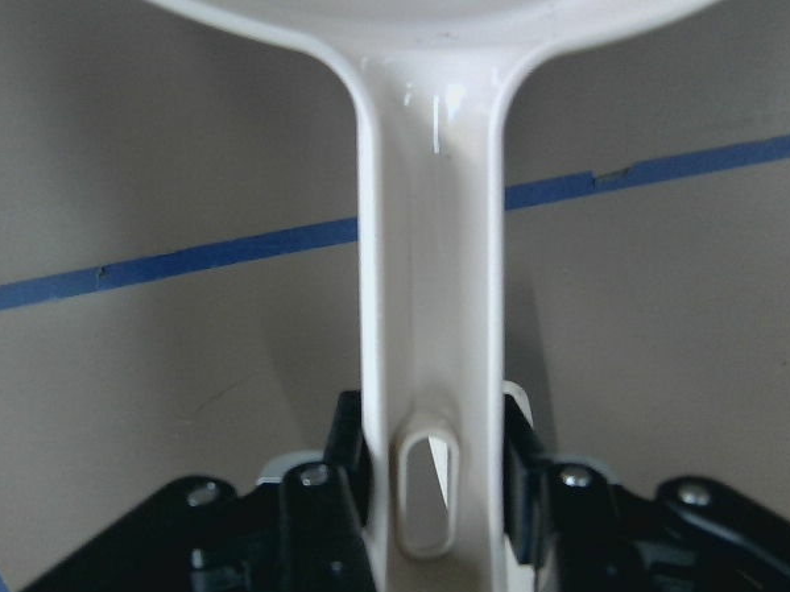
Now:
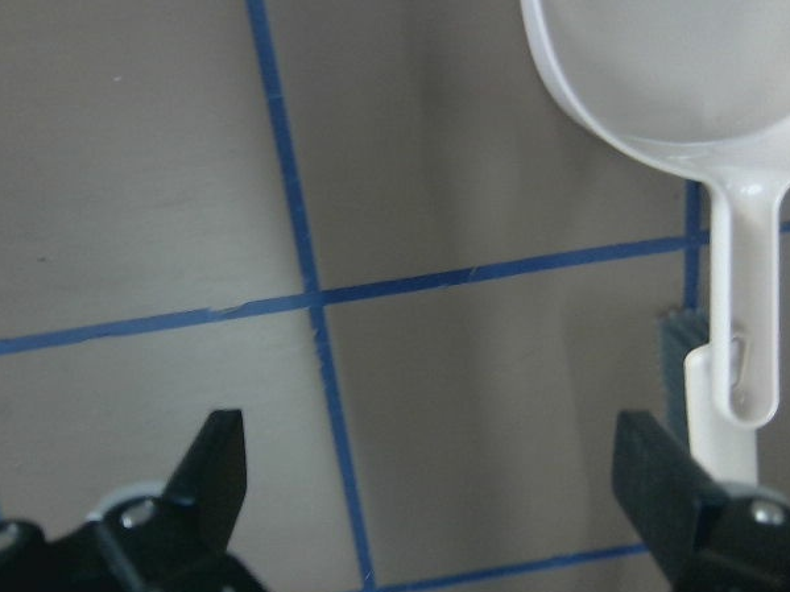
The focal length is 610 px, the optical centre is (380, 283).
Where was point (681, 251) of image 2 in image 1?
hidden
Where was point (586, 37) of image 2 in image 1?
out of view
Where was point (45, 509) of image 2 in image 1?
out of view
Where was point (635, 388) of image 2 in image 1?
hidden
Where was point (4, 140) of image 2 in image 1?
out of view
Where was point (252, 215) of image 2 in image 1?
out of view
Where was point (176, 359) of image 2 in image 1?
out of view
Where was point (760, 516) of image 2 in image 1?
on the gripper
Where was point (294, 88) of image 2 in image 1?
out of view
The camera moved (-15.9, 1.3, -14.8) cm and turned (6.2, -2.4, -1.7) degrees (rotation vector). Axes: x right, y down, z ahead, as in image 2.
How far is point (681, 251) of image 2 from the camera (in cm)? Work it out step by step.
In image 1: hidden, so can't triangulate
Depth by eye ≈ 38.1 cm
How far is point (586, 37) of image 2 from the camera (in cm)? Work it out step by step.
In image 1: out of view, so can't triangulate
Depth by eye ≈ 33.3 cm
